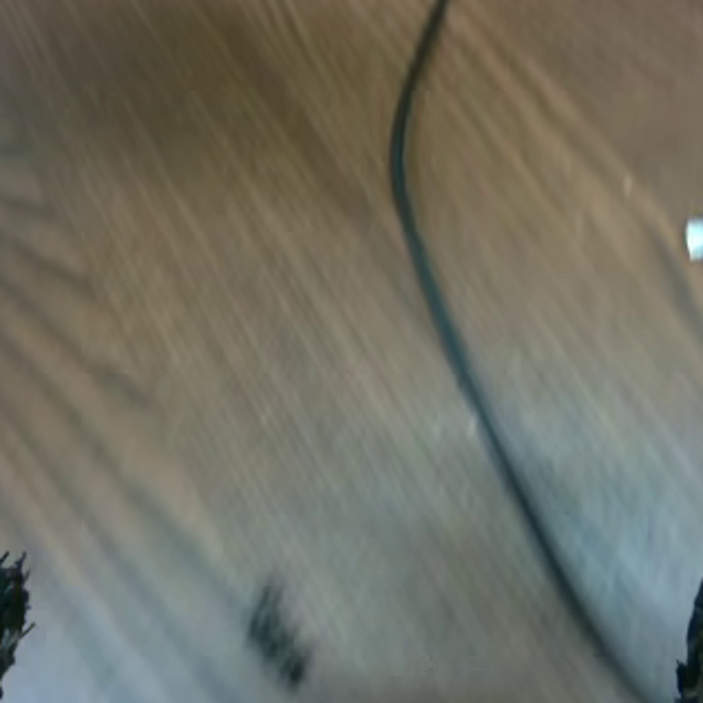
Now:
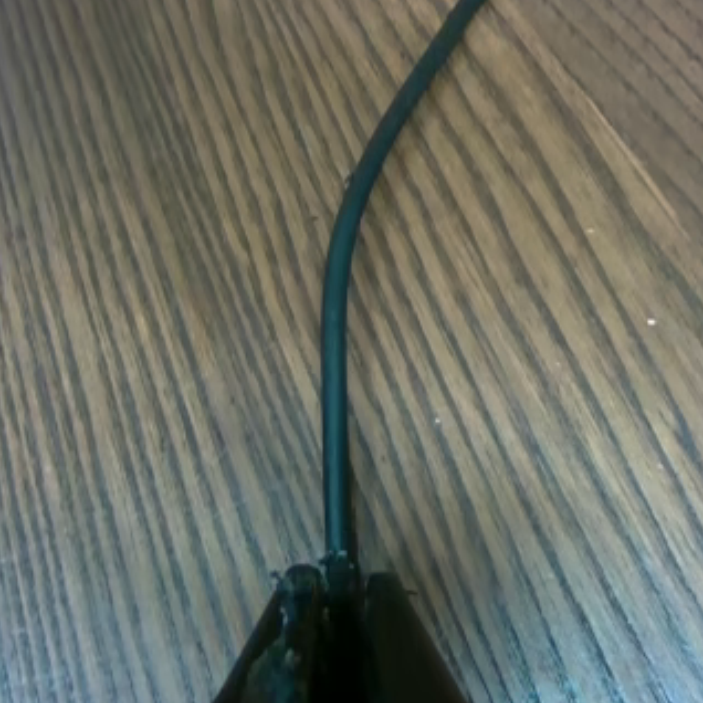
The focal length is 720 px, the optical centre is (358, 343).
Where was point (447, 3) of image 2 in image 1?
[430, 3]
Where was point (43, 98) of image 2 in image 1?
[217, 107]
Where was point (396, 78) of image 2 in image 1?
[409, 55]
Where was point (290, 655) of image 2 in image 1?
on the gripper
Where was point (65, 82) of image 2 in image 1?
[226, 95]
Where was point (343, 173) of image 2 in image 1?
[393, 119]
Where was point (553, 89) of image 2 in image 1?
[501, 48]
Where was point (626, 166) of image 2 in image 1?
[546, 86]
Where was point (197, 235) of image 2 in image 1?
[323, 167]
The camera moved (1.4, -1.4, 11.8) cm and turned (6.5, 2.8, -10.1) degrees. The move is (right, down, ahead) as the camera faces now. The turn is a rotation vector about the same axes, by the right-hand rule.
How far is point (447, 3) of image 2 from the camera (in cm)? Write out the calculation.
Match in image 1: (430, 3)
Lens distortion: small
Corrected for the turn = (430, 3) rotated by (-6.5, -2.8, 10.1) degrees = (441, 113)
Shift in y = 113 - 3 = 110 px
Pixels from centre = 113 - 343 = -230 px
Depth = (focal length * move down - pixels from centre * move ahead) / shift = (720 * (-1.4) - (-230) * 11.8) / 110 = (-1008 - (-2714)) / 110 = 1706 / 110 = 15.5 cm
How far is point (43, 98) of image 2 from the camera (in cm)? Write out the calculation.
Match in image 1: (217, 107)
Lens distortion: small
Corrected for the turn = (217, 107) rotated by (-6.5, -2.8, 10.1) degrees = (221, 169)
Shift in x = 221 - 43 = 178 px
Pixels from centre = 221 - 358 = -137 px
Depth = (focal length * move right - pixels from centre * move ahead) / shift = (720 * 1.4 - (-137) * 11.8) / 178 = (1008 - (-1616.6)) / 178 = 2624.6 / 178 = 14.7 cm
